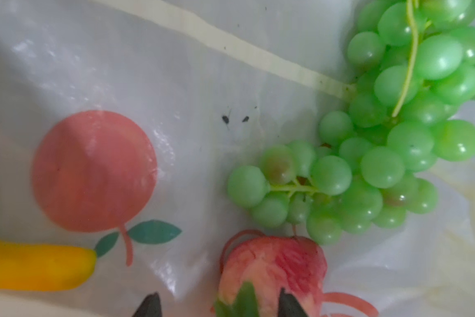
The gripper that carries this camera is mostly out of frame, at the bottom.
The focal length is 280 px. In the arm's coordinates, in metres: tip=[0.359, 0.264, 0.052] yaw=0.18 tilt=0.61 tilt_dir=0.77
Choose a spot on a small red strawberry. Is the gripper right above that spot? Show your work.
Small red strawberry: pixel (270, 261)
Spot straight below the gripper: (170, 258)
Error right in the image ≈ 0.037 m
Error up in the image ≈ 0.000 m
Image right, in the arm's axes = (cos(yaw), sin(yaw)) = (cos(0.18), sin(0.18)) = (0.984, 0.179)
Image up, in the arm's axes = (-sin(yaw), cos(yaw)) = (-0.179, 0.984)
Move = error right · image right + error up · image up = 0.037 · (0.984, 0.179) + 0.000 · (-0.179, 0.984) = (0.036, 0.007) m
New position = tip + move = (0.359, 0.264) + (0.036, 0.007) = (0.395, 0.271) m
Length of the move = √(0.036² + 0.007²) = 0.037 m
Lined up (within 0.02 m)? 0.037 ≥ 0.02, so no
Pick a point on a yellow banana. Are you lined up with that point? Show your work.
Yellow banana: pixel (28, 267)
Spot straight below the gripper: (170, 258)
Error right in the image ≈ -0.053 m
Error up in the image ≈ 0.016 m (measured in the arm's xy plane; from this camera angle, the point appears below the landing spot)
Image right, in the arm's axes = (cos(yaw), sin(yaw)) = (cos(0.18), sin(0.18)) = (0.984, 0.179)
Image up, in the arm's axes = (-sin(yaw), cos(yaw)) = (-0.179, 0.984)
Move = error right · image right + error up · image up = -0.053 · (0.984, 0.179) + 0.016 · (-0.179, 0.984) = (-0.055, 0.006) m
New position = tip + move = (0.359, 0.264) + (-0.055, 0.006) = (0.304, 0.270) m
Length of the move = √((-0.055)² + 0.006²) = 0.055 m
Lined up (within 0.02 m)? 0.055 ≥ 0.02, so no
